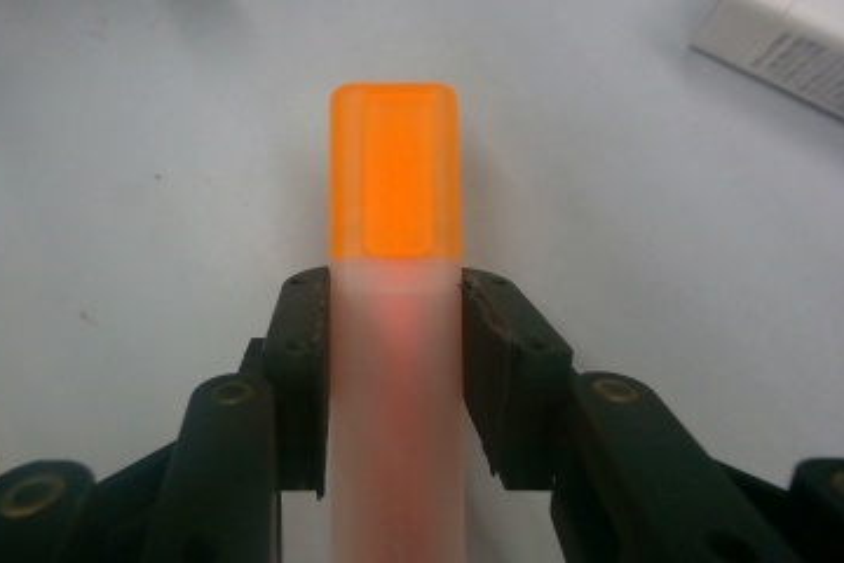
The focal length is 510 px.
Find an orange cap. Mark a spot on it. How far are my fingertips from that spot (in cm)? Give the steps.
Where the fingertips would meet: at (391, 310), depth: about 11.2 cm
Orange cap: at (395, 120), depth: about 8.6 cm
Ahead = object depth - fingertip depth = 8.6 - 11.2 = -2.6 cm
Right of the fingertips: about -0.1 cm
Down from the fingertips: about -3.4 cm
Straight-line distance = sqrt(ahead^2 + right^2 + down^2) = sqrt((-2.6)^2 + (-0.1)^2 + (-3.4)^2) = 4.3 cm
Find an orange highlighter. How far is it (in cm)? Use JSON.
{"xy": [397, 503], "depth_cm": 8.3}
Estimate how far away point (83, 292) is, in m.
0.137
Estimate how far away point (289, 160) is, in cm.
13.7
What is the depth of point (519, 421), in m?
0.073
